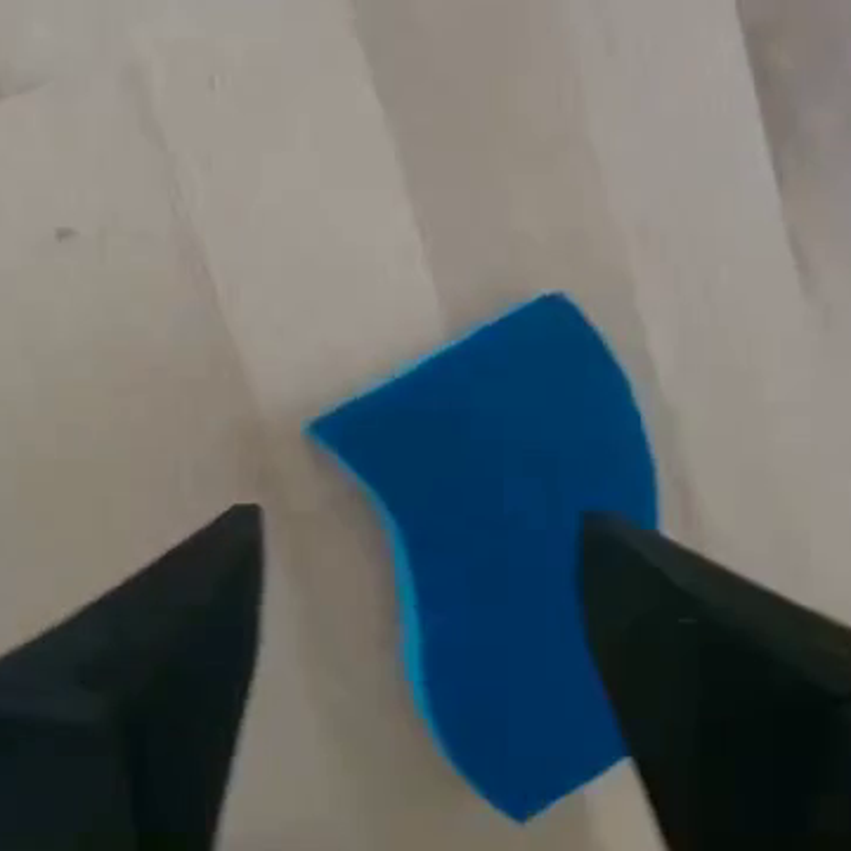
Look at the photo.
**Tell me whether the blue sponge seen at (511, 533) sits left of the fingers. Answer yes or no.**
No

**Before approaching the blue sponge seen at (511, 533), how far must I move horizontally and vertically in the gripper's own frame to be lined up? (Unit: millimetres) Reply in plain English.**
Aligning the claw with the blue sponge seen at (511, 533) in the gripper's own frame takes 25 millimeters right and 29 millimeters down.

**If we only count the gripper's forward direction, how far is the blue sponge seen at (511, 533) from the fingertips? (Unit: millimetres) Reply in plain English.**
The axial distance from the jaws to the blue sponge seen at (511, 533) is 57 millimeters.

